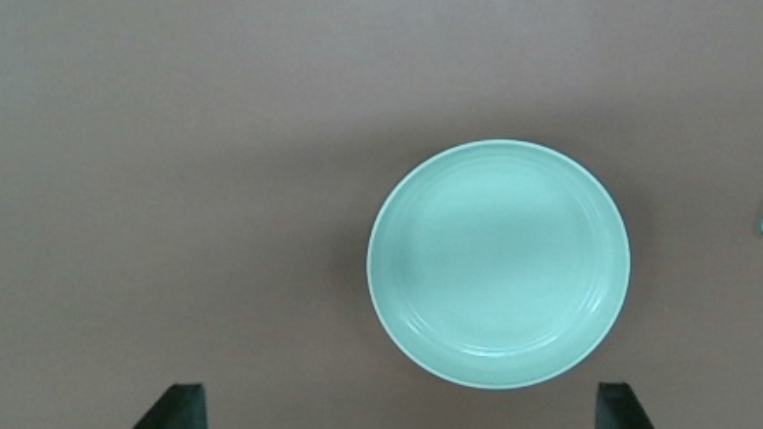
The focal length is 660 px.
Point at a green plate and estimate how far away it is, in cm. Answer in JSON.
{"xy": [498, 252], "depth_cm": 51.5}
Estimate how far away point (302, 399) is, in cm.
54.3
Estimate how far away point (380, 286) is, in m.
0.503
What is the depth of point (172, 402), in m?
0.138
